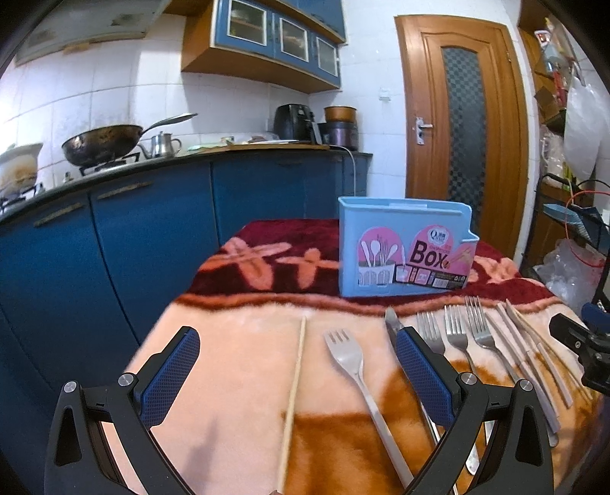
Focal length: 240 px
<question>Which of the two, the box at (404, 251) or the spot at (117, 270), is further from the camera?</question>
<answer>the spot at (117, 270)</answer>
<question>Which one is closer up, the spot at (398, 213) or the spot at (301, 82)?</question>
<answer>the spot at (398, 213)</answer>
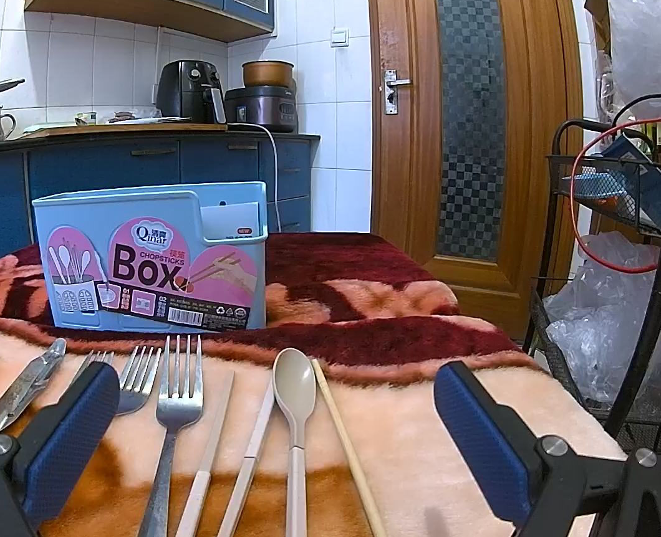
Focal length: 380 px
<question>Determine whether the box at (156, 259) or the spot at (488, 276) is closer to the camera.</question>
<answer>the box at (156, 259)</answer>
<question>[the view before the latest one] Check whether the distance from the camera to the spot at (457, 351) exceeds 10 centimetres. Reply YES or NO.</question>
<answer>YES</answer>
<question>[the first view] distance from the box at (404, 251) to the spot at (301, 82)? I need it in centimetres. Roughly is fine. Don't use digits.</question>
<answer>one hundred fifty-nine centimetres</answer>
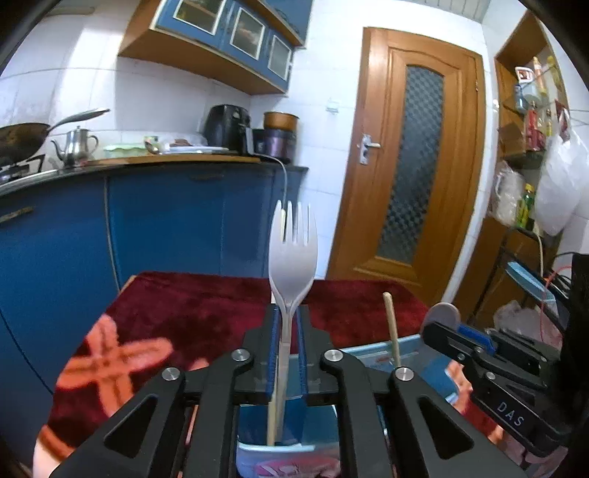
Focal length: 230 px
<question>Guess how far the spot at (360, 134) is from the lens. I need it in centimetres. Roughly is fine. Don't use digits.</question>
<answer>one hundred seventeen centimetres</answer>
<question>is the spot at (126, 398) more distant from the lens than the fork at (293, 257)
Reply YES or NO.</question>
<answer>YES</answer>
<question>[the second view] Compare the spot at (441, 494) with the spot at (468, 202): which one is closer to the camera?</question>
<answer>the spot at (441, 494)</answer>
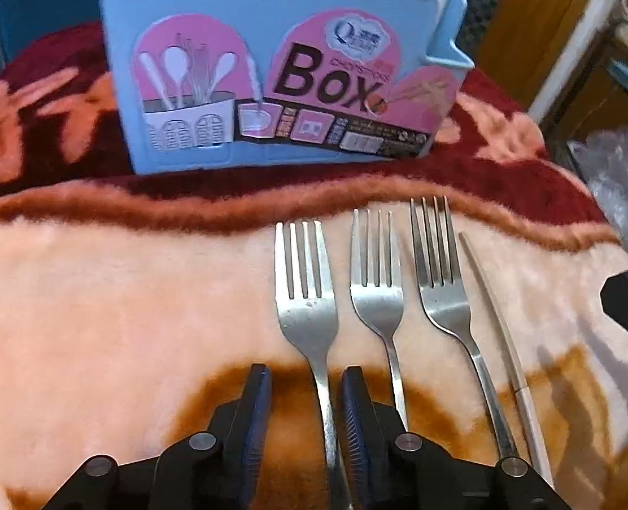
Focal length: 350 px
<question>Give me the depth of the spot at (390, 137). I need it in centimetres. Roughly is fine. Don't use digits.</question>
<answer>nineteen centimetres</answer>
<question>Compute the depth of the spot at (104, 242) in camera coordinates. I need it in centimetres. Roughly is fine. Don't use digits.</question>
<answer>fourteen centimetres</answer>
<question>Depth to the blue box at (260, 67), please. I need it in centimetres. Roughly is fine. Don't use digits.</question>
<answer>fourteen centimetres</answer>
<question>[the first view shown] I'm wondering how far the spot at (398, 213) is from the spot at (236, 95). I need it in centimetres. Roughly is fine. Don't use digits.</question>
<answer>one hundred thirty-eight centimetres</answer>
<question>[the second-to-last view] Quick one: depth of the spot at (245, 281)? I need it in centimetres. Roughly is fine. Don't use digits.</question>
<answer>forty centimetres</answer>
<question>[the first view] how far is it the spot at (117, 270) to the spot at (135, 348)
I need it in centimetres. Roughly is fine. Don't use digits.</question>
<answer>twenty-six centimetres</answer>
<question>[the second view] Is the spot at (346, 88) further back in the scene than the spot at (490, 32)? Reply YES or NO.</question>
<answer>YES</answer>
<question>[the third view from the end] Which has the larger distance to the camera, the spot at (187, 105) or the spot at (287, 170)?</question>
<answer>the spot at (287, 170)</answer>
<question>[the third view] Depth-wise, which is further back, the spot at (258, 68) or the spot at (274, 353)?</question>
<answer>the spot at (258, 68)</answer>
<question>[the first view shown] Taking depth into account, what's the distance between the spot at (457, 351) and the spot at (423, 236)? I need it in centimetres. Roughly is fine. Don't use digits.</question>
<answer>thirteen centimetres</answer>
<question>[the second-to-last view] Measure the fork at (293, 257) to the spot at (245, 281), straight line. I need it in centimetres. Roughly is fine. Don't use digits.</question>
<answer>thirty centimetres</answer>
